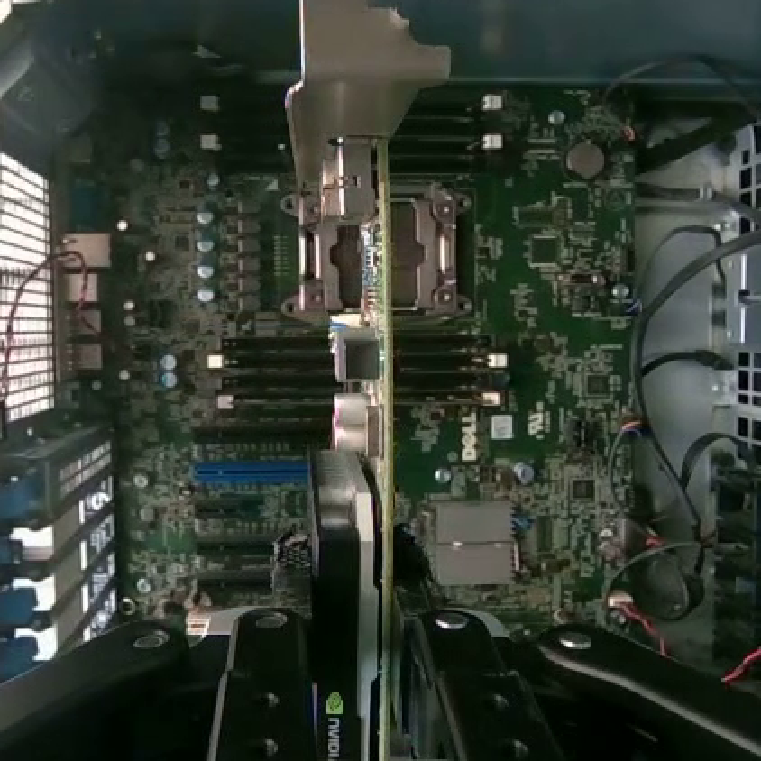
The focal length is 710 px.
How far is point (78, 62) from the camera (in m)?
0.30
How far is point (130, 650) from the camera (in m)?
0.10
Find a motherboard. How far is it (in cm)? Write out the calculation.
Position in the image: (228, 291)
Edges: (73, 349), (623, 358)
Size in pixels = √((623 − 73)² + (358 − 349)²) = 550 px
True size ≈ 29.6 cm
Depth = focal length × true size ÷ size in pixels = 710 × 29.6 ÷ 550 = 38.2 cm
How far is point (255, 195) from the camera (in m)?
0.38
